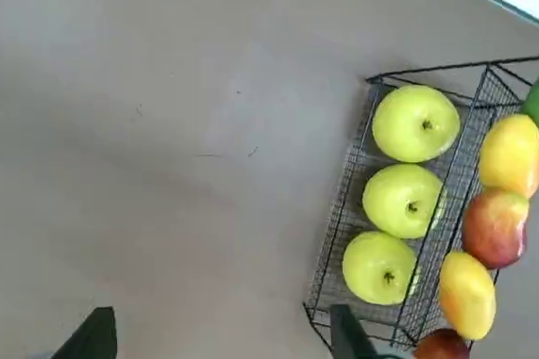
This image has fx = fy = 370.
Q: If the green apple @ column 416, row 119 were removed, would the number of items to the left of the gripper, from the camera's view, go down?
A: no
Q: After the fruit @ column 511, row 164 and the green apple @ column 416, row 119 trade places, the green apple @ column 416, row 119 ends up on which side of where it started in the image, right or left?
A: right
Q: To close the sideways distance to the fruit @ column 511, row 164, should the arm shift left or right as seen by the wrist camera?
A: right
